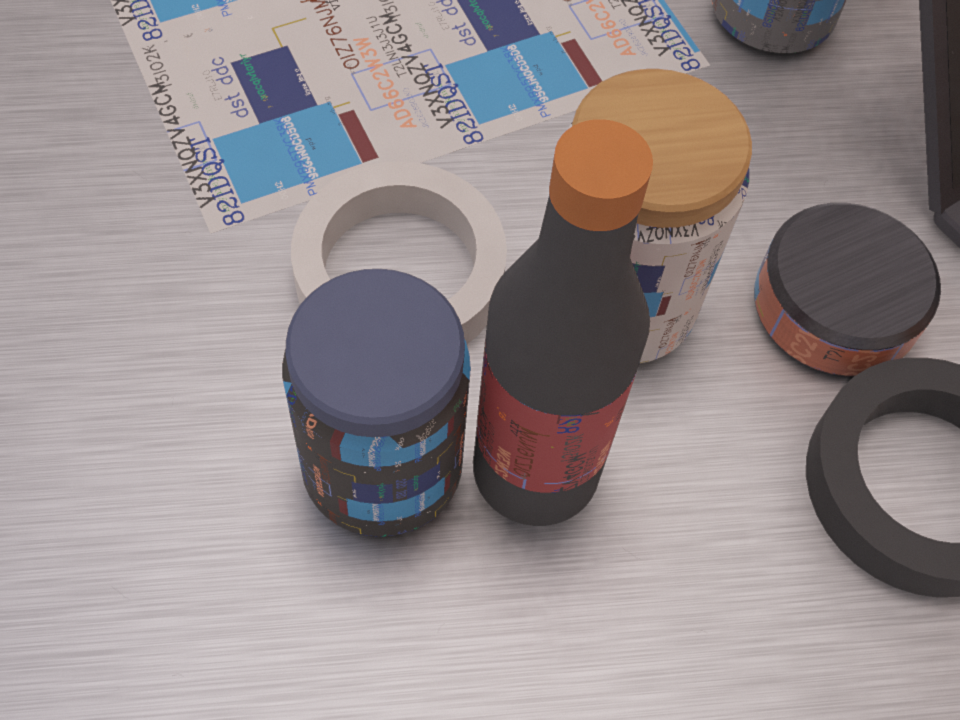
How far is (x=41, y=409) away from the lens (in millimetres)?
573

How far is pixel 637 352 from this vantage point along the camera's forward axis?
441 mm

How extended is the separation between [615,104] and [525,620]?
22.6cm

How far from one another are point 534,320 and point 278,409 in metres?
0.197

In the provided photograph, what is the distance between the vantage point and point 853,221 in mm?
604

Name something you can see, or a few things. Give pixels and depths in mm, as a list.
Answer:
- jar [378,399]: 453 mm

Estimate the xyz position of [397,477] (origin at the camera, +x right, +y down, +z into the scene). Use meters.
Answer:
(-0.033, 0.047, 0.489)

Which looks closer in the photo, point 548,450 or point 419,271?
point 548,450

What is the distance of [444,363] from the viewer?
0.461m

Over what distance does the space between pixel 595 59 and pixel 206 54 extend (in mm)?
219

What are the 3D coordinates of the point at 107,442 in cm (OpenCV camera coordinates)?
(-17.3, 3.8, 56.6)

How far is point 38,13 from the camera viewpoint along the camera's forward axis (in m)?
0.690

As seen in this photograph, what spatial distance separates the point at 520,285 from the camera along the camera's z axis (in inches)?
16.71

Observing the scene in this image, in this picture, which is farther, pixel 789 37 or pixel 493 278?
pixel 789 37

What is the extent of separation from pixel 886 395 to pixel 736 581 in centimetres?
11.4

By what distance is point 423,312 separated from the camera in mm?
472

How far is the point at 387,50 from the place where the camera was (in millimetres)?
689

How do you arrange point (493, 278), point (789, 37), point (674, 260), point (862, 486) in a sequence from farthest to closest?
point (789, 37) → point (493, 278) → point (862, 486) → point (674, 260)
